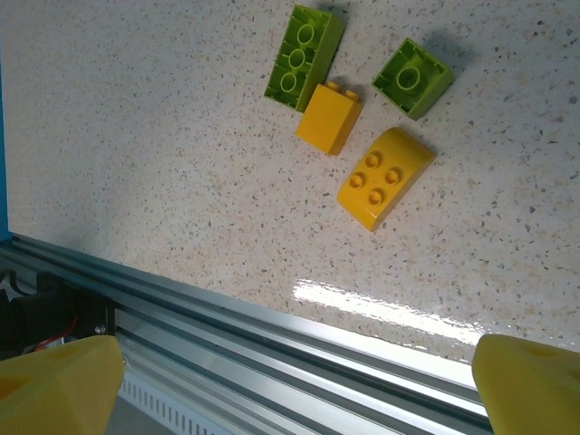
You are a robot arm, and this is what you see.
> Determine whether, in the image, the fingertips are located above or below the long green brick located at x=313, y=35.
below
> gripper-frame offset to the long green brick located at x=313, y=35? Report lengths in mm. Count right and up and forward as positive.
[12, 79, 193]
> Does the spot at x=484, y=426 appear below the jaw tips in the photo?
yes
